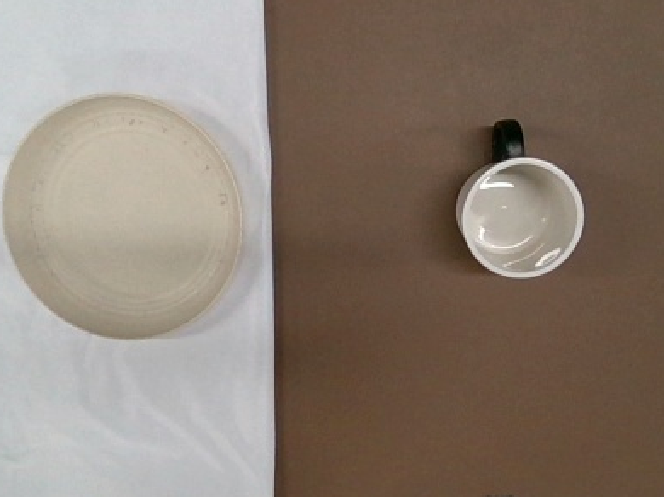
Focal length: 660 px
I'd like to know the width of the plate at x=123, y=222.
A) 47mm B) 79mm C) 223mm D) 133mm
C
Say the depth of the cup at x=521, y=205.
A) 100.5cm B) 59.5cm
B
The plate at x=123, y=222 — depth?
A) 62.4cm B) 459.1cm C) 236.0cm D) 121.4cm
A
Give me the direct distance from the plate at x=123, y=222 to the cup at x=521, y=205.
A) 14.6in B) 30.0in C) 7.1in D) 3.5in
A
